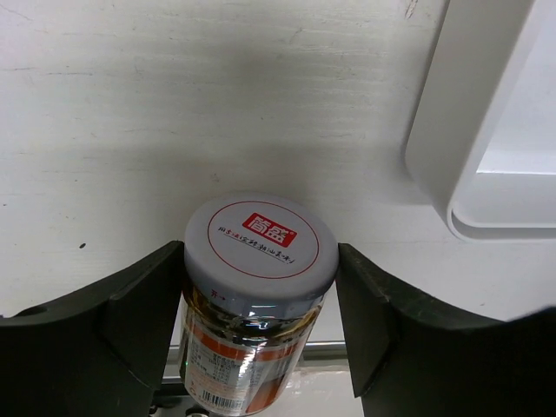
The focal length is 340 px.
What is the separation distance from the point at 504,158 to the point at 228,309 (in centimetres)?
13.4

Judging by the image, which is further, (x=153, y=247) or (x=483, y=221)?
(x=153, y=247)

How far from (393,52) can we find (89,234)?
6.20 inches

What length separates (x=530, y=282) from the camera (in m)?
0.209

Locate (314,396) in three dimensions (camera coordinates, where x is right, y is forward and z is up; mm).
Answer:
(35, 276, -150)

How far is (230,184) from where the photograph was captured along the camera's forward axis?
154 mm

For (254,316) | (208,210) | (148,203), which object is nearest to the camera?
(254,316)

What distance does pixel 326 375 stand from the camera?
0.844 ft

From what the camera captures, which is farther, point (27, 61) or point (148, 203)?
point (148, 203)

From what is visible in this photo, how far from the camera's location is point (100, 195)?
15.4cm

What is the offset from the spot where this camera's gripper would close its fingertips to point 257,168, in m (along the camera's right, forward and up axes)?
(-0.001, 0.000, 0.036)

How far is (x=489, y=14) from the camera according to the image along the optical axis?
9.3cm

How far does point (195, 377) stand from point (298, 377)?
139mm

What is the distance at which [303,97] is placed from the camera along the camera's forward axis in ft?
0.431

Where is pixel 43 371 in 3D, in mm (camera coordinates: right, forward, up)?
(-40, 58, -28)

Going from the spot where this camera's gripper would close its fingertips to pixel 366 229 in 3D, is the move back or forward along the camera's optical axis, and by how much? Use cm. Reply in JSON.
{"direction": "forward", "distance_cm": 2.6}

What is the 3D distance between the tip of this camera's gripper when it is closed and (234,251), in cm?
2.8

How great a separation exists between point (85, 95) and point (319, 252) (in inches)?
4.17

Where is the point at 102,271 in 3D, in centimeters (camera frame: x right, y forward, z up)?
(-9.2, 18.4, -3.2)

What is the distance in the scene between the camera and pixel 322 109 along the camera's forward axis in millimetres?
135

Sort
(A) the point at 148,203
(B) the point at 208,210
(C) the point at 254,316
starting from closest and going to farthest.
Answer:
(C) the point at 254,316, (B) the point at 208,210, (A) the point at 148,203

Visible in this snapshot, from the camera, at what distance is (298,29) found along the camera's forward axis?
117 millimetres

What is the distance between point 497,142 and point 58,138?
18.2 centimetres

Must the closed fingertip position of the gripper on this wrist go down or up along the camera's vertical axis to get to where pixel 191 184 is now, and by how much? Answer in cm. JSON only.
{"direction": "up", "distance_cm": 2.9}

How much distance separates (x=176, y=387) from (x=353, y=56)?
0.258 meters

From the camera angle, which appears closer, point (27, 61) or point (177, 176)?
point (27, 61)

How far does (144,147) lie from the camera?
0.141 metres
